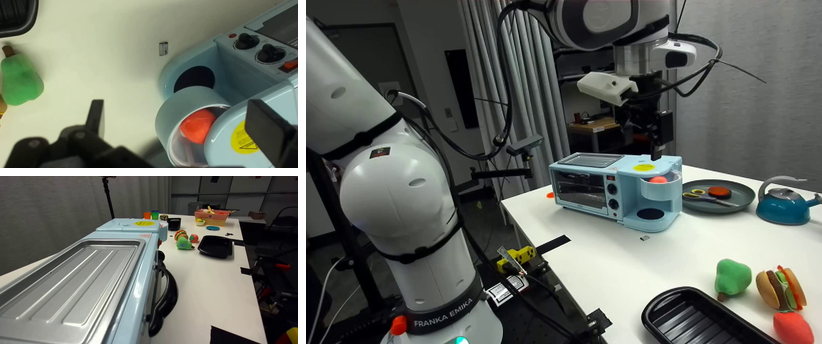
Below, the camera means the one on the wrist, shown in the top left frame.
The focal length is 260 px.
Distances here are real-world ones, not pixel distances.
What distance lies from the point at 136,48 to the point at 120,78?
6.6 centimetres

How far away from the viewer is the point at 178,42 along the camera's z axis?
511 mm

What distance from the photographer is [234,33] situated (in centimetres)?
48.5

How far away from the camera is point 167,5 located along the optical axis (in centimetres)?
46.8

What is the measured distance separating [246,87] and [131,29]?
0.716 feet

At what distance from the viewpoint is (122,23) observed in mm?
455

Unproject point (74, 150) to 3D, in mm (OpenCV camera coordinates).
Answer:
(-31, 28, 107)

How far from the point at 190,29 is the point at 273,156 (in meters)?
0.392

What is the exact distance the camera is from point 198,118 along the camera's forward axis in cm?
36.8

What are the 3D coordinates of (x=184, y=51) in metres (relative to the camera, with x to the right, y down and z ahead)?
(0.069, -0.064, 0.525)

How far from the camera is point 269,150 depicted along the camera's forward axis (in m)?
0.142

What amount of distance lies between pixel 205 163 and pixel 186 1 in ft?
0.909

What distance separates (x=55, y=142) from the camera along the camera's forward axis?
11.6 cm

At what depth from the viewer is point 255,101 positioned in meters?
0.159

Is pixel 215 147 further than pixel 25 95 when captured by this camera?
No

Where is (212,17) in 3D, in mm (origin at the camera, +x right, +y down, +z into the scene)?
(120, -126, 511)

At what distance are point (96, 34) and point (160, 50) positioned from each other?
0.126 m

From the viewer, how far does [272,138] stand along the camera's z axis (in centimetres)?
14.0

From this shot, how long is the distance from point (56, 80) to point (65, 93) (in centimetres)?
3.4

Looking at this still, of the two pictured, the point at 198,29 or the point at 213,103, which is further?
the point at 198,29

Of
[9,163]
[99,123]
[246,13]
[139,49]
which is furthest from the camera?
[246,13]

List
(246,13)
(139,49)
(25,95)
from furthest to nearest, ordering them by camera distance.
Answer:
(246,13) > (139,49) > (25,95)

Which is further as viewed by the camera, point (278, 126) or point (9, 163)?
point (278, 126)
